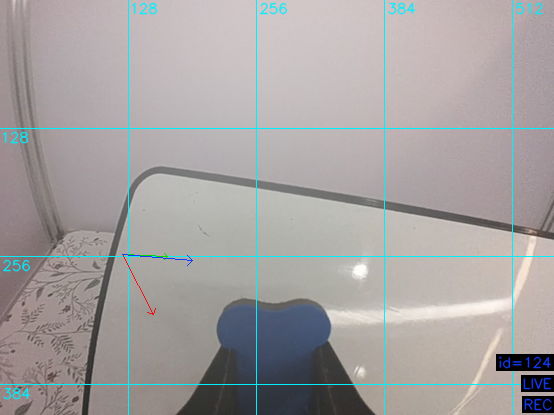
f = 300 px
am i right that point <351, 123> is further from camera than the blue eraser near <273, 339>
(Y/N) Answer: Y
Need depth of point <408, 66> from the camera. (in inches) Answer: About 15.7 inches.
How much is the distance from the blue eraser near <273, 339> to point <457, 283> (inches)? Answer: Around 5.8 inches.
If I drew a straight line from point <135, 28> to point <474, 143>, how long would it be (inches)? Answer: The distance is about 24.1 inches.
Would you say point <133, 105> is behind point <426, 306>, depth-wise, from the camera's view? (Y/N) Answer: Y
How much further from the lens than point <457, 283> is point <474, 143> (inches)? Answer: It's 11.7 inches deeper.
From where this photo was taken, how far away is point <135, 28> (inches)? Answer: The depth is 13.9 inches.
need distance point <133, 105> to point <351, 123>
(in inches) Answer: I'd say 13.6 inches.
